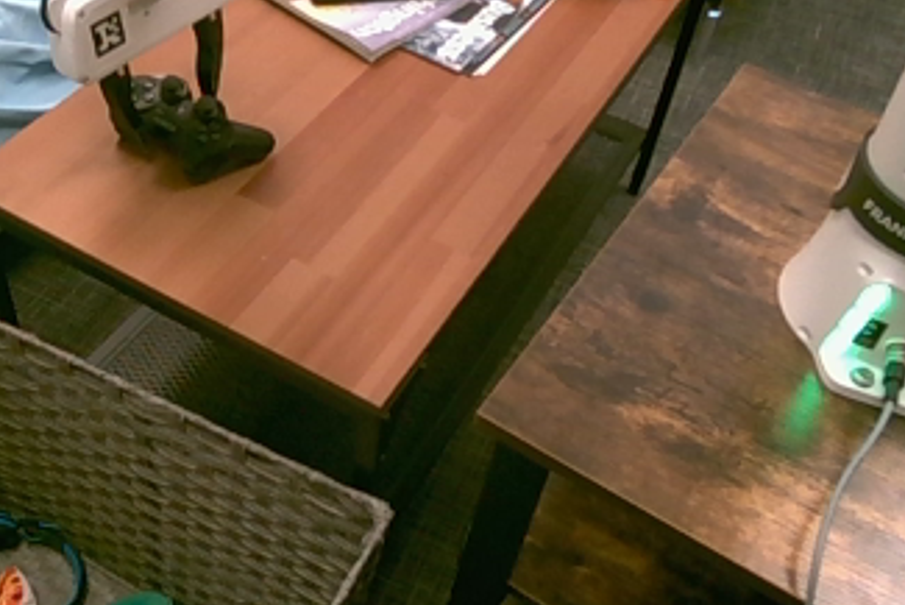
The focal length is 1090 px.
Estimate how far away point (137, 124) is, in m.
0.97
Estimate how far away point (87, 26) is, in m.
0.87
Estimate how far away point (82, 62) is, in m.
0.88
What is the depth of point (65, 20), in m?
0.86
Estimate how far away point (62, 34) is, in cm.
86.6
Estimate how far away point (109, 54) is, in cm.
89.9
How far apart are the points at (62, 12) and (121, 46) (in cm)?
6.1
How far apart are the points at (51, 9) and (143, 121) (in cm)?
14.7
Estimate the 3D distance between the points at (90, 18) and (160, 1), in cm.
7.2
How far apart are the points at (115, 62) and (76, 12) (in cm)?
6.3
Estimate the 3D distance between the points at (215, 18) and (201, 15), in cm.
2.6
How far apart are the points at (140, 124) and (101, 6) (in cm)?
13.0
